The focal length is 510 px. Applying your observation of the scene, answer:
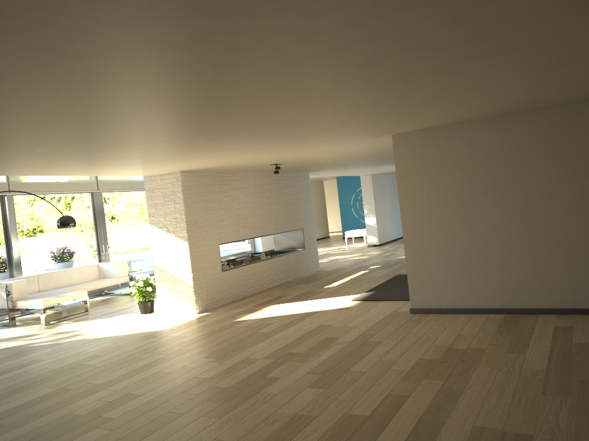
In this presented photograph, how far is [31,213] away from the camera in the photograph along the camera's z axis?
30.6ft

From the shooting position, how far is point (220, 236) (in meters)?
7.49

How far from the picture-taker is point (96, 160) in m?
4.93

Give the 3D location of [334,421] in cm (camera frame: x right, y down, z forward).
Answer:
(24, 123, 302)

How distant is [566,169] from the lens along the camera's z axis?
186 inches

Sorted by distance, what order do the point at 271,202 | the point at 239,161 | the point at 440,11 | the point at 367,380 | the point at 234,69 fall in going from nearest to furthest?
the point at 440,11 < the point at 234,69 < the point at 367,380 < the point at 239,161 < the point at 271,202

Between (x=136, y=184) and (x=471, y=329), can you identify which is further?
(x=136, y=184)

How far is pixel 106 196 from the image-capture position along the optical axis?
10815 millimetres

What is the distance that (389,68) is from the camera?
2.66 meters

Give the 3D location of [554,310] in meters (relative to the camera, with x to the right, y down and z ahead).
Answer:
(2.47, 0.92, 4.84)

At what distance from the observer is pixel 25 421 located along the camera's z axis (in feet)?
11.8

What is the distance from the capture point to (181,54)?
2066 mm

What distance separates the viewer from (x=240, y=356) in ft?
15.1

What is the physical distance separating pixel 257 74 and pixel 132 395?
269 cm

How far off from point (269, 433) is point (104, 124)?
2.16 m

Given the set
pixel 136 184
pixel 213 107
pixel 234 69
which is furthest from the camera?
pixel 136 184

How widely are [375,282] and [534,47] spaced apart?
5.65 meters

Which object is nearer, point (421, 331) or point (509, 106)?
point (509, 106)

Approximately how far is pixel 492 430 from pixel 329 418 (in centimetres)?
92

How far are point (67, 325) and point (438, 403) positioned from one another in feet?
18.8

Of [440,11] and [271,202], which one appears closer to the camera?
[440,11]

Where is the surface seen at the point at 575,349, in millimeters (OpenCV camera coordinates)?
(2087, 1012, 3787)

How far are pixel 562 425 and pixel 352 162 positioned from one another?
21.0 ft
